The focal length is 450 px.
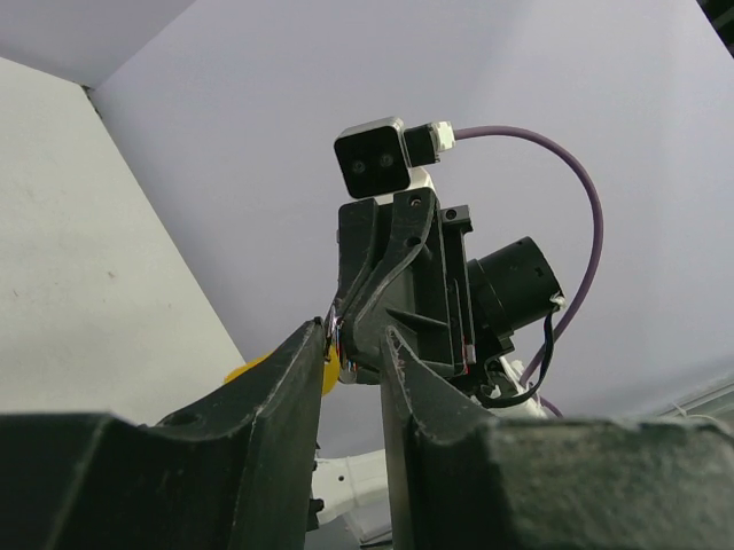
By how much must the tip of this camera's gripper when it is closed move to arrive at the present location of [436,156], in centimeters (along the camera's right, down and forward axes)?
(4.9, -9.4, 13.0)

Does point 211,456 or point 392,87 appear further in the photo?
point 392,87

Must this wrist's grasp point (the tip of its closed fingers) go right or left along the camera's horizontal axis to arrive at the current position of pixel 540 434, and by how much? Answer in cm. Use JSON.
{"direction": "right", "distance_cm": 1.8}

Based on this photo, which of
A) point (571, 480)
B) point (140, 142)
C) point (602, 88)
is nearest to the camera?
point (571, 480)

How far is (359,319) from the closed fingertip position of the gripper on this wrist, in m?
0.016

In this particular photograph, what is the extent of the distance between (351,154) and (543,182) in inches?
21.16

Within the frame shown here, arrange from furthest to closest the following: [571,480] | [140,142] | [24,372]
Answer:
[140,142]
[24,372]
[571,480]

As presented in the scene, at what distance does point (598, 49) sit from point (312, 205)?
0.518 metres

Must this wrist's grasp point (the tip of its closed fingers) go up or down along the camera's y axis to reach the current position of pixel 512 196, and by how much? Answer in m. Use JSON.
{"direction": "up", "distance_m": 0.153}

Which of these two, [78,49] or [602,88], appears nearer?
[602,88]

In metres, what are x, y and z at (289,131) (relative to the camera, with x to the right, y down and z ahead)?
(-0.134, -0.265, 0.802)

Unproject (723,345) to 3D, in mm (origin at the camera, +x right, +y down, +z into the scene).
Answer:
(557, 102, 692)

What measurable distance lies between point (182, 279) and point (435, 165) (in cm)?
47.2

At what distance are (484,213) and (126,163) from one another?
0.682m

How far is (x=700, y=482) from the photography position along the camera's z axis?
0.031m

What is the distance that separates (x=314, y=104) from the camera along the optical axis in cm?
78.7

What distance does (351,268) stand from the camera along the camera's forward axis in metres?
0.215

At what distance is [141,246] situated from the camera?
728 mm

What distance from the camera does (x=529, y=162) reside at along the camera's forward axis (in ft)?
2.356

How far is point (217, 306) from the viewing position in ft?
2.834

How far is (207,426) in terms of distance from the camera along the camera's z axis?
0.069m

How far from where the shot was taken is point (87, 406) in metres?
0.505

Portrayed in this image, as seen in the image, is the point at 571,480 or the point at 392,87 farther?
the point at 392,87

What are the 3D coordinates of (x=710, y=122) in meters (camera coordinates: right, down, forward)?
(0.516, -0.236, 0.665)

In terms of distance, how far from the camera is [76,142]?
28.33 inches

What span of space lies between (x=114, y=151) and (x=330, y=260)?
43.2cm

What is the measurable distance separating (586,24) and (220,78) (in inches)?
24.32
